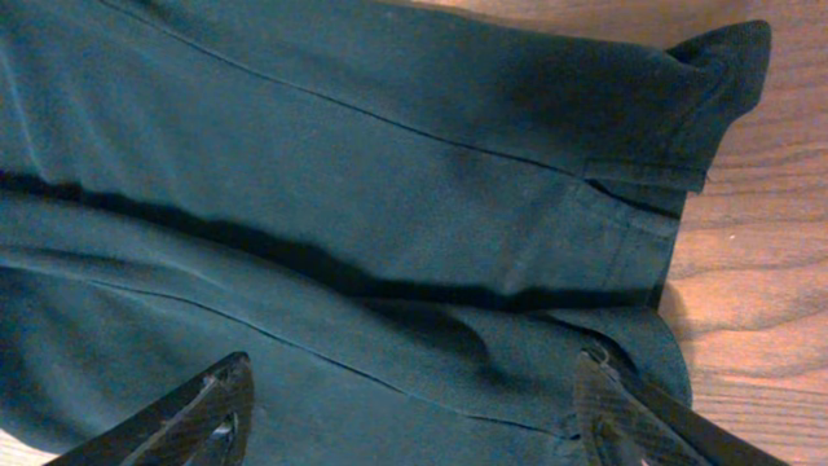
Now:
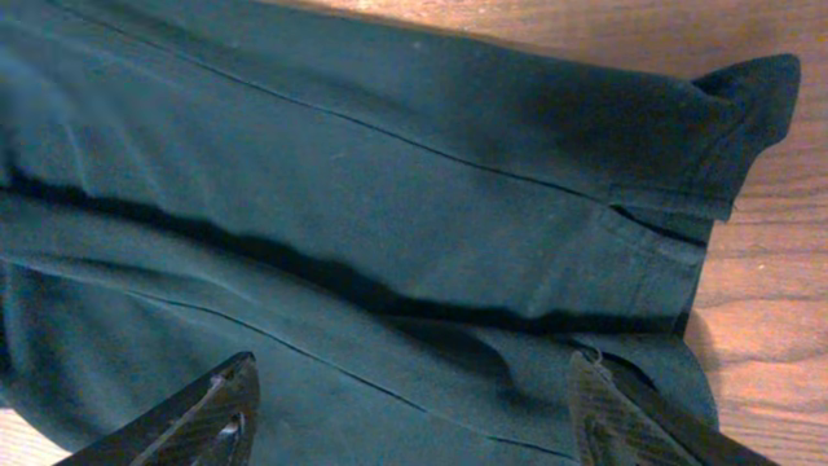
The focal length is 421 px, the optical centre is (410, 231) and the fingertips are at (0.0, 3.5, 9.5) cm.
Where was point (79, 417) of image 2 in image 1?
[46, 413]
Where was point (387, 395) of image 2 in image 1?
[365, 378]
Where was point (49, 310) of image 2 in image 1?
[7, 303]
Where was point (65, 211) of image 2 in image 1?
[20, 200]
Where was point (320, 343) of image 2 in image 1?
[295, 328]
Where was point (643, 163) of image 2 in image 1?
[618, 136]
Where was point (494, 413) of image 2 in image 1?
[472, 392]
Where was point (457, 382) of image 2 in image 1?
[434, 362]
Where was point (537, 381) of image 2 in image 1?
[515, 358]
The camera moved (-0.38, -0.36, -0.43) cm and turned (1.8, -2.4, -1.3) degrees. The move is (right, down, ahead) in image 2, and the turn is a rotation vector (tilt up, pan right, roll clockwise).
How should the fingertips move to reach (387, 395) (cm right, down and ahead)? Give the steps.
Match in image 1: (365, 378)
Lens distortion: small
With the camera's turn undone = (365, 378) rotated by (-1.8, 2.4, 1.3) degrees = (379, 392)
Parallax in x = 379 - 387 = -8 px, too small to triangulate
Depth by eye ≈ 19.5 cm
Right of the camera = (x - centre x) · depth / focal length = (387 - 410) · 19.5 / 421 = -1.1 cm
Down from the camera = (y - centre y) · depth / focal length = (395 - 231) · 19.5 / 421 = 7.6 cm
Offset = (right, down, depth) - fingertips = (-1.1, 7.6, 19.5) - (0.0, 3.5, 9.5) = (-1.1, 4.1, 10.0) cm
Between the fingers? no
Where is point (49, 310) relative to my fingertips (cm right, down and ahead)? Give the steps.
Match in image 1: (7, 303)
Lens distortion: small, but the shift is too small to rely on once the turn is undone
Depth by eye ≈ 24.7 cm
Right of the camera ≈ -21.4 cm
Down from the camera ≈ 4.7 cm
Offset = (right, down, depth) - fingertips = (-21.4, 4.7, 24.7) - (0.0, 3.5, 9.5) = (-21.4, 1.2, 15.2) cm
Between the fingers? no
